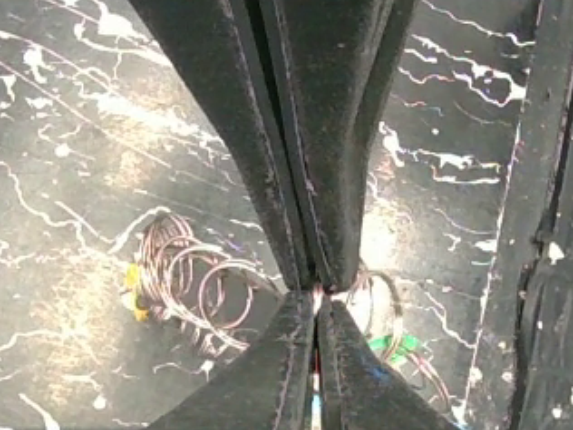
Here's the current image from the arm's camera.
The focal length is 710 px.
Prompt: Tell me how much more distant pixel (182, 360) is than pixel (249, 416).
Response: 30 cm.

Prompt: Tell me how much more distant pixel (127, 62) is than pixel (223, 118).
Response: 30 cm.

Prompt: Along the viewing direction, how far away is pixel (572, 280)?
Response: 44 cm.

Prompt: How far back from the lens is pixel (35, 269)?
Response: 38 cm.

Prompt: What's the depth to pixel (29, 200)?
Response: 39 cm.

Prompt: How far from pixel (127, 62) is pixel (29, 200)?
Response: 10 cm.

